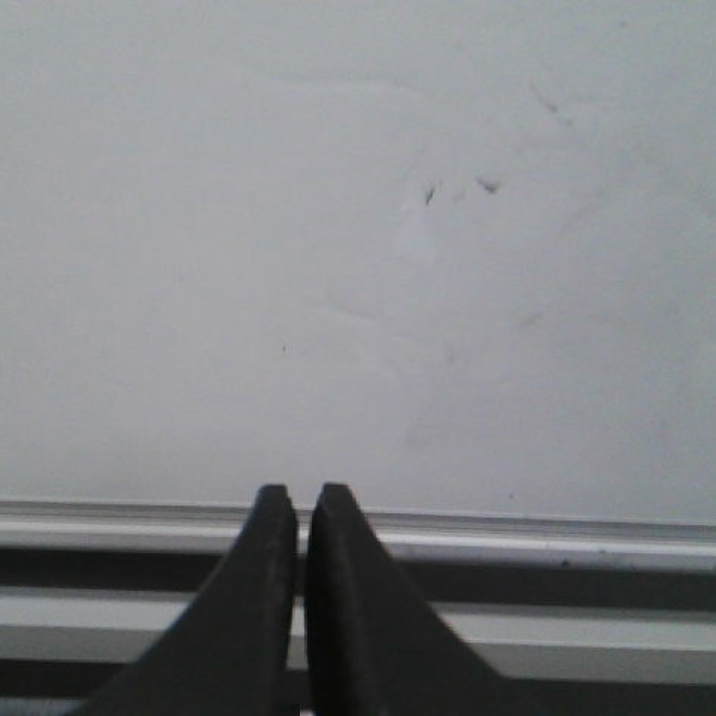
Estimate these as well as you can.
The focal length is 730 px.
distance from camera to the board at pixel (273,239) (cm)?
=> Around 22.9 centimeters.
how far is the hand from the ledge at pixel (51,524) at the finger tips
I need it in cm.
=> Around 18.7 centimeters.
Give the lateral move that would center the gripper on the board at pixel (273,239). I need it in cm.
=> Left 0.8 centimeters.
Up or down, and how much, to bring the fingers in line with the board at pixel (273,239) in the wrist camera picture (cm)?
=> Up 1.7 centimeters.
